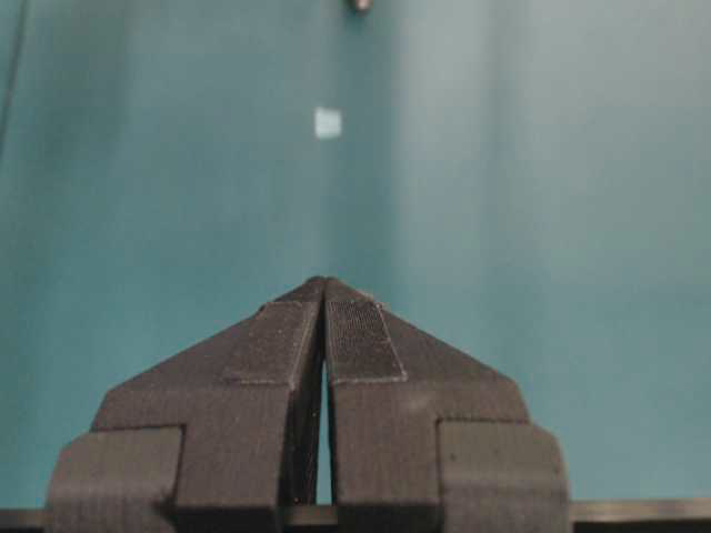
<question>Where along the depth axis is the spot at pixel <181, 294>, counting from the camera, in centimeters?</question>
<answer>27.7 centimeters</answer>
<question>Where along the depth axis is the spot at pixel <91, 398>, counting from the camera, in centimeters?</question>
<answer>26.5 centimeters</answer>
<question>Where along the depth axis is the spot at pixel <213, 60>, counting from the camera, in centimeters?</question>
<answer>29.9 centimeters</answer>
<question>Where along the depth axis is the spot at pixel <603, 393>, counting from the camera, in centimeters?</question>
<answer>27.7 centimeters</answer>
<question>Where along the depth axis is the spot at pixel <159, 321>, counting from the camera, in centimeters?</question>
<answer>27.4 centimeters</answer>
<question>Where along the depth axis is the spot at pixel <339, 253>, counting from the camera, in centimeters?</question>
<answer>28.4 centimeters</answer>
